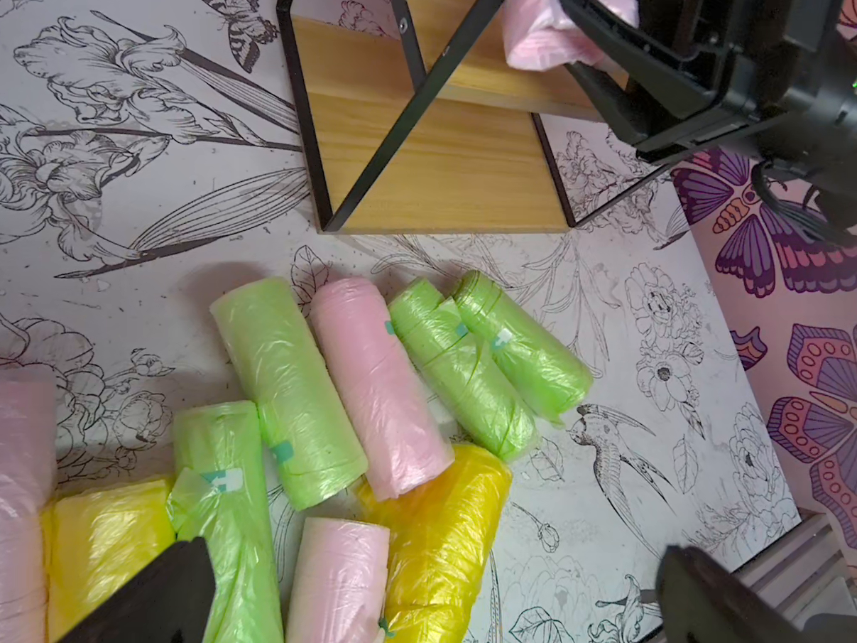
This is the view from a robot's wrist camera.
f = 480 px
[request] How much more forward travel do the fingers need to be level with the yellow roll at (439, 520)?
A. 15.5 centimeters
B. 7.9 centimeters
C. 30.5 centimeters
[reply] A.
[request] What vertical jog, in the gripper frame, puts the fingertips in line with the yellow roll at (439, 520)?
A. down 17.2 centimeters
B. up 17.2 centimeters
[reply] A.
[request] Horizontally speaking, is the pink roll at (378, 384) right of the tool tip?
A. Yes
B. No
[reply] B.
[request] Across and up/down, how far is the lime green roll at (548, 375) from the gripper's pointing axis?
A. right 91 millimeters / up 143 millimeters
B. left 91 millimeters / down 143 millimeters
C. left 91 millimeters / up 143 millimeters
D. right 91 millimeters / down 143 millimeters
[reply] D.
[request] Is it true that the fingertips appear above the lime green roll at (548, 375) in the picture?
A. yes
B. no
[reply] B.
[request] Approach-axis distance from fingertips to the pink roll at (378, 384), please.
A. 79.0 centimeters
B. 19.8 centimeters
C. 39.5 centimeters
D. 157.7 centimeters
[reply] B.
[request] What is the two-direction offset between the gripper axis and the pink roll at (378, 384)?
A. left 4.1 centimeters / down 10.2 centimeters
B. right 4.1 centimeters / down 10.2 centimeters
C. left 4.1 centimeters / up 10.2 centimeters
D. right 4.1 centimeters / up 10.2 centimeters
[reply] A.
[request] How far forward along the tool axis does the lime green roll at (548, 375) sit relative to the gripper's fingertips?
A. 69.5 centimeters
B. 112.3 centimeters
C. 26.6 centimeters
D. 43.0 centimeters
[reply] C.
